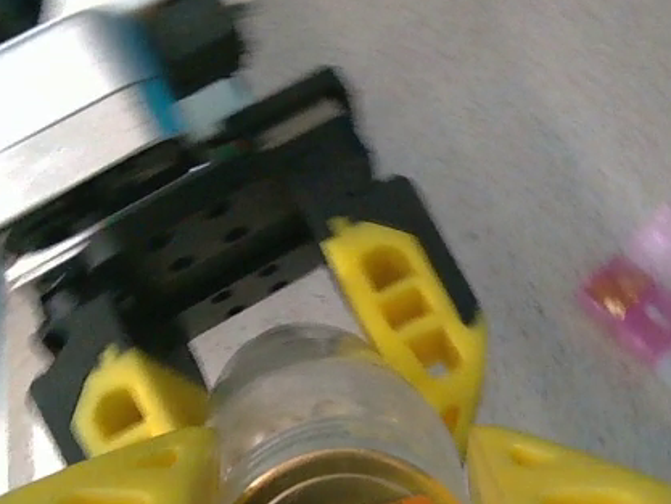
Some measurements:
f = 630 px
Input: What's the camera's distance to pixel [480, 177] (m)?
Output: Around 0.430m.
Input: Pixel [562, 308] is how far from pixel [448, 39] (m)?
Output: Roughly 0.241m in a straight line.
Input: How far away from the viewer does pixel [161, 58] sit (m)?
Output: Looks like 0.098m.
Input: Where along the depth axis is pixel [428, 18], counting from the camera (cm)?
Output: That's 51.3cm.
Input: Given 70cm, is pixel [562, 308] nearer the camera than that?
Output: yes
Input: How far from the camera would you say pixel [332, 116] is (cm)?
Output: Roughly 15.9cm from the viewpoint.
